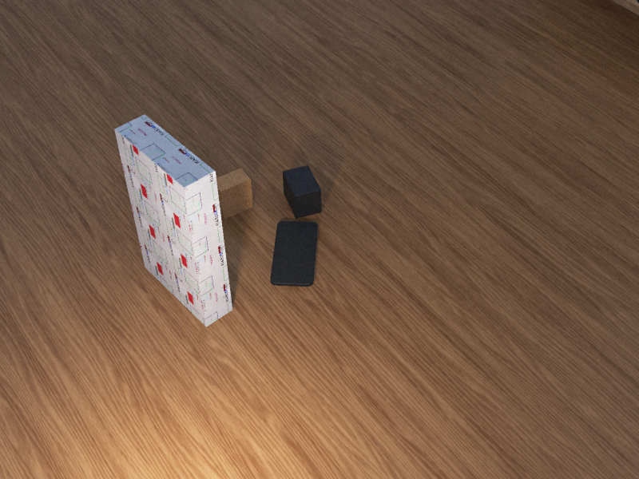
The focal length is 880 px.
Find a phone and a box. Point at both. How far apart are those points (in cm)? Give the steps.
Phone: pixel (294, 254), depth ≈ 160.0 cm
Box: pixel (234, 193), depth ≈ 164.9 cm
Gap in the image plane ≈ 16.1 cm
Depth gap = 164.9 − 160.0 = 4.9 cm
Distance = √(gap in the image plane² + depth gap²) = √(16.1² + 4.9²) = 16.8 cm
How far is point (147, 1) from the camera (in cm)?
224.4
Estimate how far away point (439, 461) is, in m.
1.308
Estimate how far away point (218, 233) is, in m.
1.377
